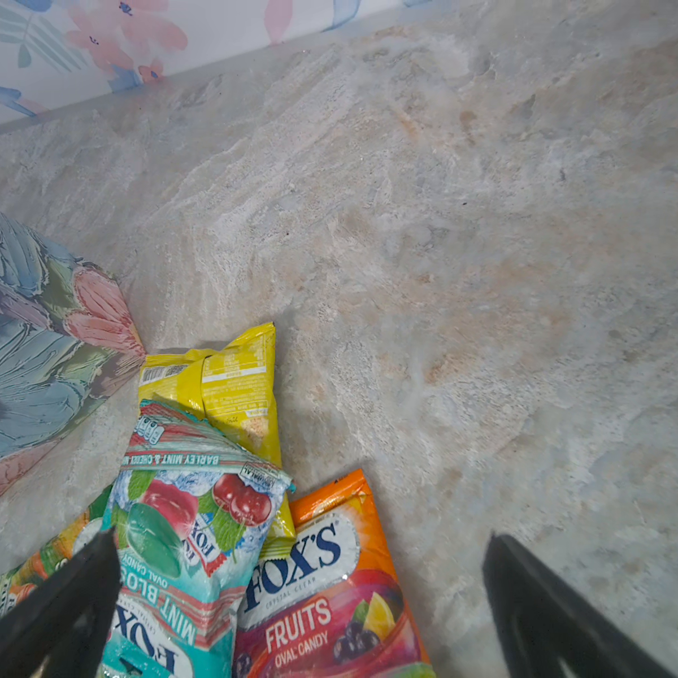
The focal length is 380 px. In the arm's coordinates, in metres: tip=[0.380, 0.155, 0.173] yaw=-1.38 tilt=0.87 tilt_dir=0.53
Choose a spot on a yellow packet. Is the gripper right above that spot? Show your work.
Yellow packet: at (217, 385)
Going straight down, the gripper lands at: (394, 511)
Gap right in the picture ≈ -0.110 m
Gap up in the picture ≈ 0.076 m
Picture right, in the arm's axes = (cos(yaw), sin(yaw)) = (cos(-1.38), sin(-1.38)) = (0.190, -0.982)
Picture up, in the arm's axes = (-sin(yaw), cos(yaw)) = (0.982, 0.190)
Move = gap right · picture right + gap up · picture up = -0.110 · (0.190, -0.982) + 0.076 · (0.982, 0.190) = (0.054, 0.122) m
Goal = tip + move = (0.380, 0.155) + (0.054, 0.122) = (0.434, 0.277) m
Length of the move = √(0.054² + 0.122²) = 0.133 m
Lined up (within 0.02 m)? 0.133 ≥ 0.02, so no
